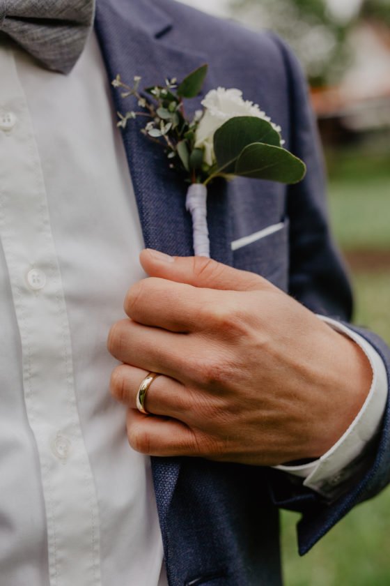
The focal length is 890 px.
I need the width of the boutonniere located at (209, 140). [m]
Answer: approximately 0.112 m
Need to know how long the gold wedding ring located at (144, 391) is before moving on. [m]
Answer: approximately 0.020 m
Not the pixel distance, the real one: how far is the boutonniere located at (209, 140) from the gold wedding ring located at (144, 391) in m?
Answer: approximately 0.141 m
